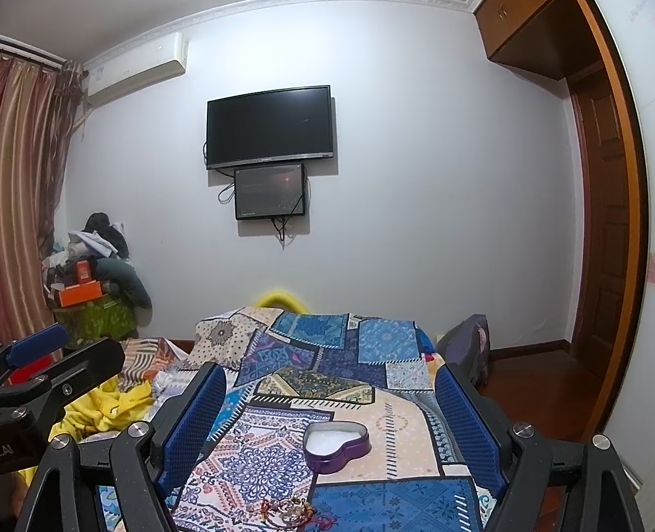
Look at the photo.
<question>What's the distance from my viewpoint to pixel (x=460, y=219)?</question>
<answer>~1.66 m.</answer>
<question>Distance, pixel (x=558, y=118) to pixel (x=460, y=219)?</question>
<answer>~1.20 m.</answer>
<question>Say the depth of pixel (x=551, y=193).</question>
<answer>~1.60 m.</answer>
